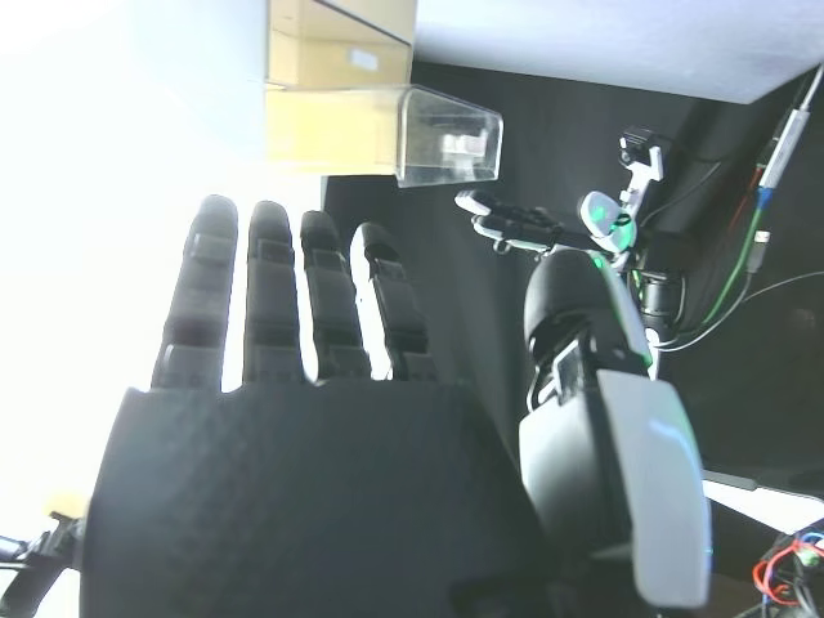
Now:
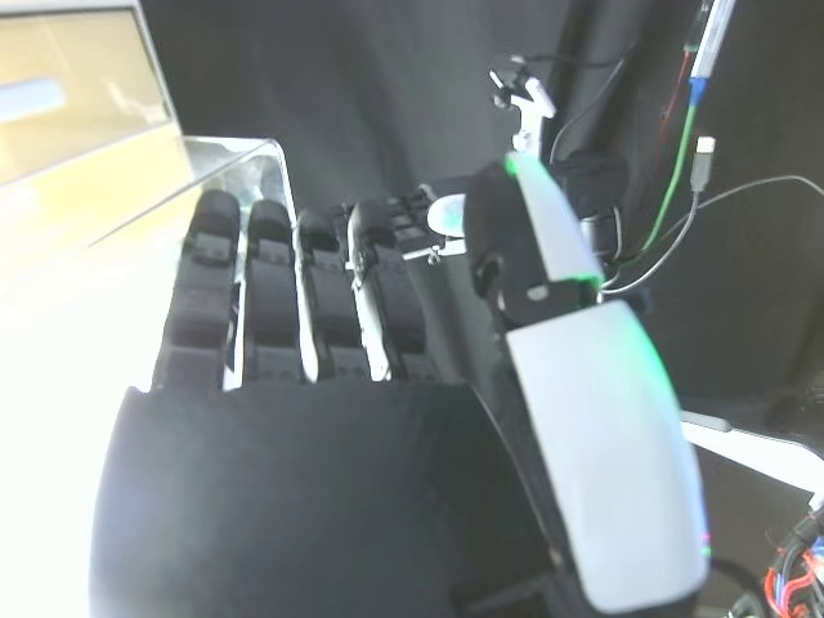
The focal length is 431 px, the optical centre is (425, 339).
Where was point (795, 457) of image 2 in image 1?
[812, 504]
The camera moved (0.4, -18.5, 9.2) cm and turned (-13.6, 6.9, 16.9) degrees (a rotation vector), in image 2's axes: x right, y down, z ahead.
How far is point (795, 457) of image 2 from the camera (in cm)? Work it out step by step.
Match in image 1: (812, 504)
Lens distortion: too large to triangulate
Estimated depth ≈ 44.6 cm
